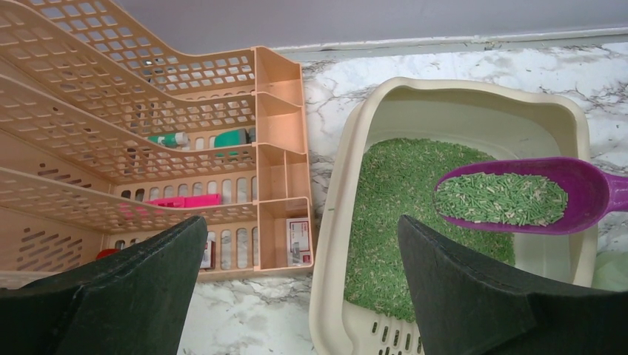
### Is the scoop inside 8.9 cm of the manipulator's finger tips? Reply YES or NO.
NO.

### tool tip to the litter box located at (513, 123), distance please
Report lengths in centimeters. A rough figure will do. Just the number.
38

